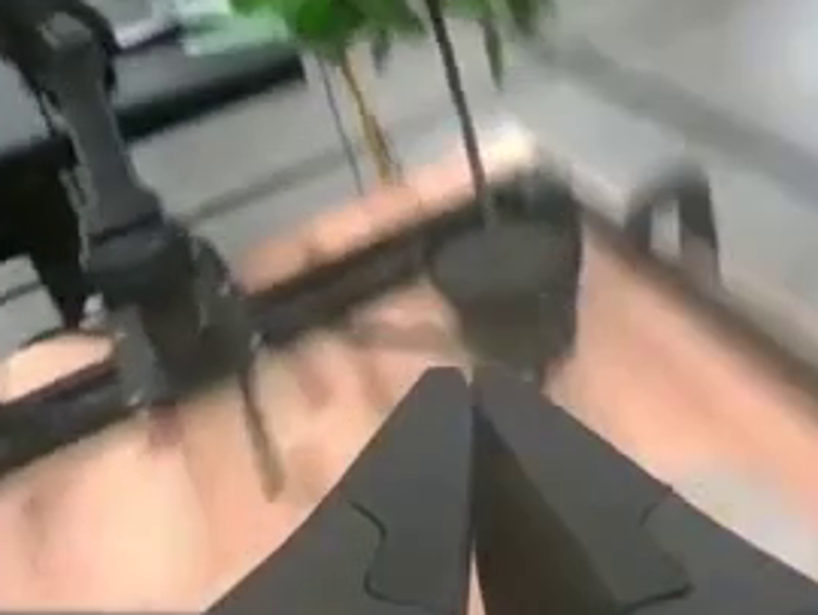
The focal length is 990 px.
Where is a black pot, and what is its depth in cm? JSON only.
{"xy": [504, 268], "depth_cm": 69.8}
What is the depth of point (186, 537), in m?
0.690
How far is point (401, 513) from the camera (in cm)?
7.1
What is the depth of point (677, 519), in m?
0.070
